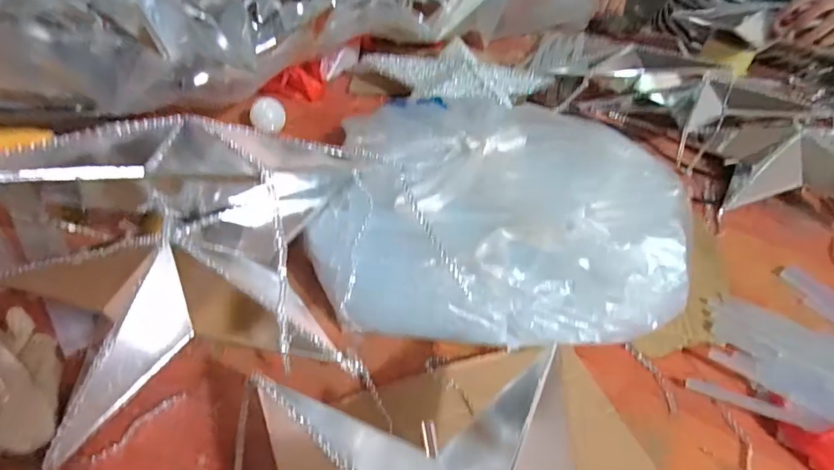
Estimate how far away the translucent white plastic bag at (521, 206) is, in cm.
40.6
